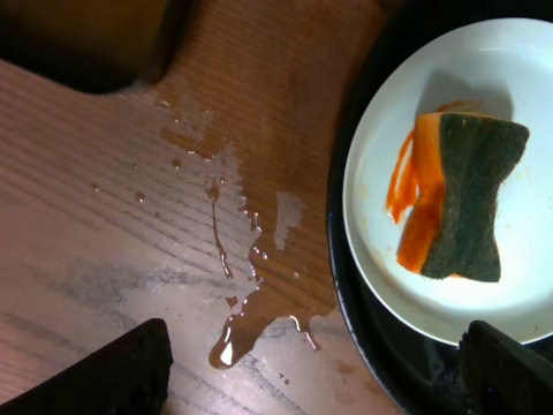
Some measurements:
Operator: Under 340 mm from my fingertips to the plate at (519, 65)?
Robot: Yes
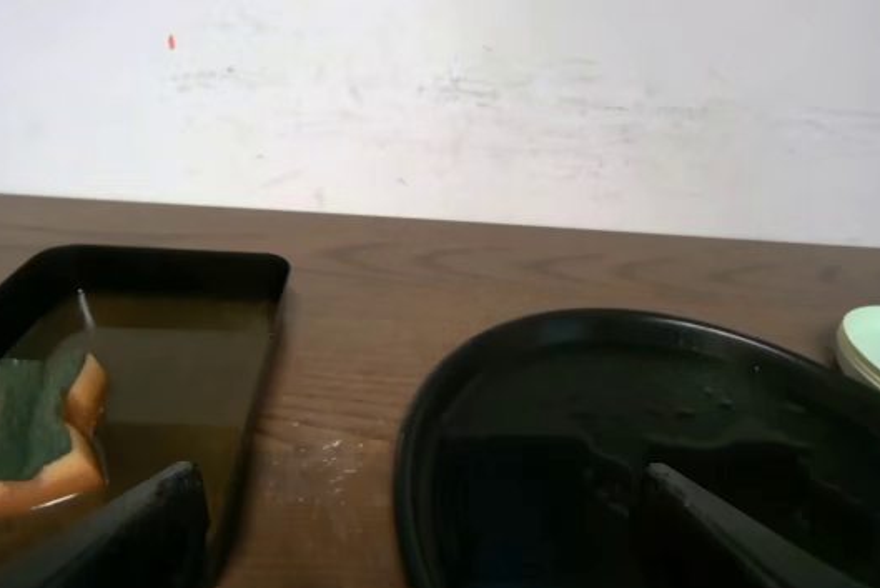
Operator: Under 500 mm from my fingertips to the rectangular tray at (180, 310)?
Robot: Yes
